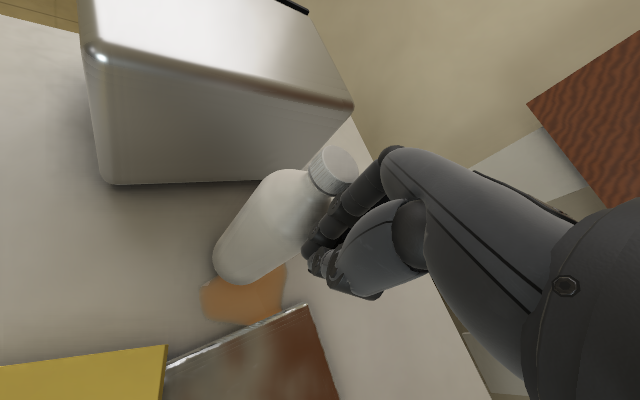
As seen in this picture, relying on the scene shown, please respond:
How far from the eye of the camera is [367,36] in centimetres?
88.5

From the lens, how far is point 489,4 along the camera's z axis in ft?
1.991

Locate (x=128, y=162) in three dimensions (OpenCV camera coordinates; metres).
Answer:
(-0.194, -0.038, 0.253)

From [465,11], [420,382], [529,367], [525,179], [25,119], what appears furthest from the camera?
[465,11]

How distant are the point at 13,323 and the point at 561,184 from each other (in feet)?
2.465

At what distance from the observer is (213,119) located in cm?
24.2

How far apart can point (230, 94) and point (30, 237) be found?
0.226 meters

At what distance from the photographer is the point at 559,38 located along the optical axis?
521 mm

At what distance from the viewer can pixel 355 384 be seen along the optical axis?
0.332 m

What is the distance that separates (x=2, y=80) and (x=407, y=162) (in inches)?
17.16

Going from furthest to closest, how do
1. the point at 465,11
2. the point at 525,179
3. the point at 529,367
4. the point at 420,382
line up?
the point at 465,11 > the point at 525,179 > the point at 420,382 > the point at 529,367

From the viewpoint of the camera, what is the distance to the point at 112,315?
0.235 metres

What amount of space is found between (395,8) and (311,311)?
0.921 metres

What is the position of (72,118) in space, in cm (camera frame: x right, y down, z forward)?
(-29.2, -9.6, 29.4)

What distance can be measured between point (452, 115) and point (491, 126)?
0.104 metres

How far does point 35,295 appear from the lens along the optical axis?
215mm

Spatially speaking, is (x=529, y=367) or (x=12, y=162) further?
(x=12, y=162)

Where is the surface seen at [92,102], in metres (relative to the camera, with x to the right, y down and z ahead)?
(-0.174, -0.075, 0.191)

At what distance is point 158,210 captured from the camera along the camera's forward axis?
0.982 ft

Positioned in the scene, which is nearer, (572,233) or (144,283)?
(572,233)

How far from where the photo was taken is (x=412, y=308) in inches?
17.94

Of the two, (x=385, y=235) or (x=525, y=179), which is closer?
(x=385, y=235)

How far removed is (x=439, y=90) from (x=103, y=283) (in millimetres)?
825
